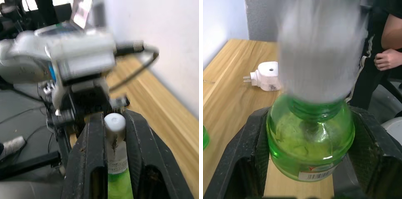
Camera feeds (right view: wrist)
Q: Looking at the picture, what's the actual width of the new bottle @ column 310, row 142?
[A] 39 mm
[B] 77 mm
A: A
